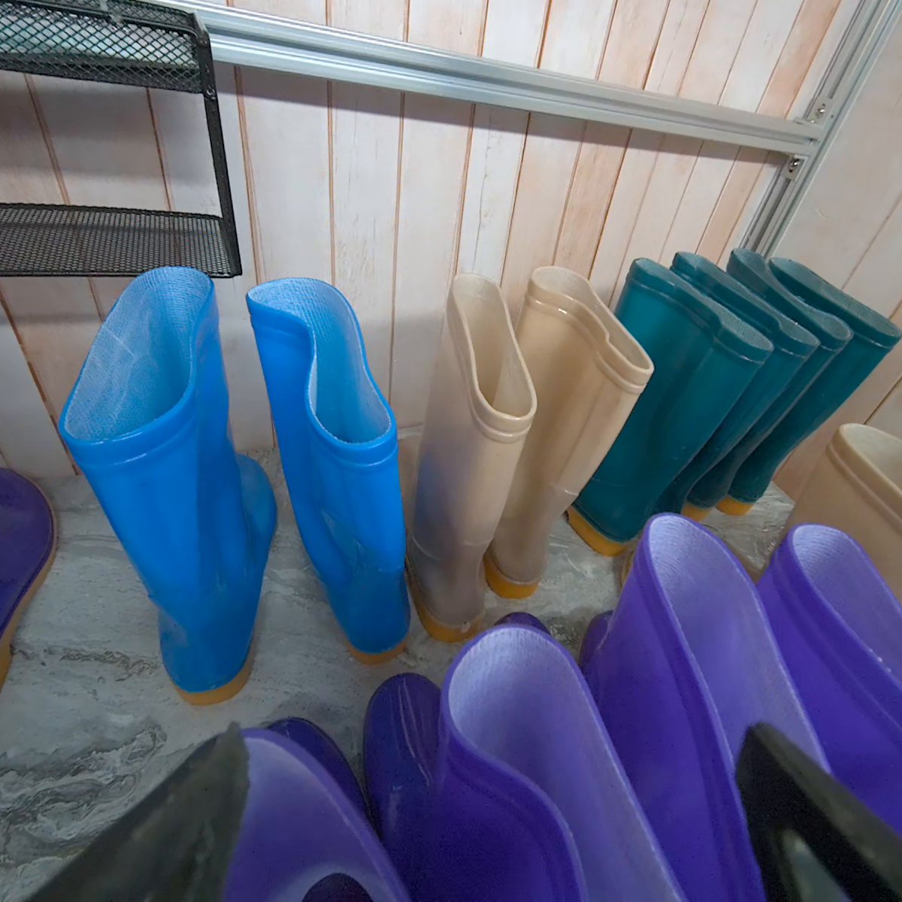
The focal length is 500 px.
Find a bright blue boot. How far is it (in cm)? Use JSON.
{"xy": [333, 471], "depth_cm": 25.7}
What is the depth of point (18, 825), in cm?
32.4
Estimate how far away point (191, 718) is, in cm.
38.4
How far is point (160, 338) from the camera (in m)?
0.297
